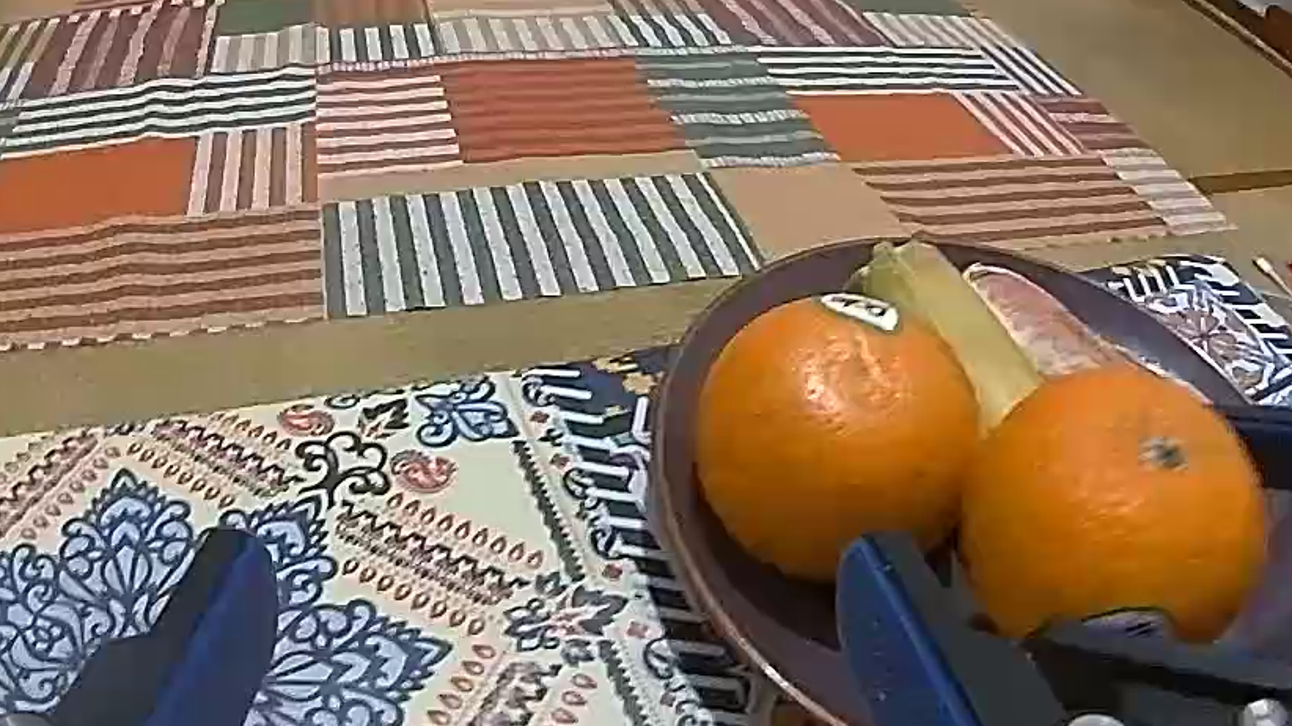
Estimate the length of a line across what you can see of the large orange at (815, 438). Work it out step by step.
Actual size ≈ 6.4 cm
Edges: (698, 477), (969, 388)
Size in pixels = √((969 - 698)² + (477 - 388)²) = 285 px
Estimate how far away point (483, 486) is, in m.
0.253
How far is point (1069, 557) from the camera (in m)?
0.145
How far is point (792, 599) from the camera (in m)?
0.206
